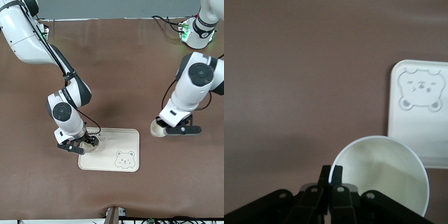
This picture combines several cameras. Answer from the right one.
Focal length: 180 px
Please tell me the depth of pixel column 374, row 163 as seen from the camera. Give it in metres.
About 0.202 m
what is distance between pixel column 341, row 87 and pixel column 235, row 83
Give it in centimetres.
About 22.1 cm
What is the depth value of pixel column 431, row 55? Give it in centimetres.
About 38.0 cm
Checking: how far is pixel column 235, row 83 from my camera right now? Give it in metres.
About 0.383 m
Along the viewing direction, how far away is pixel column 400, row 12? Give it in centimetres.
About 38.1 cm
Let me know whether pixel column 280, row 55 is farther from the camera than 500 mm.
No
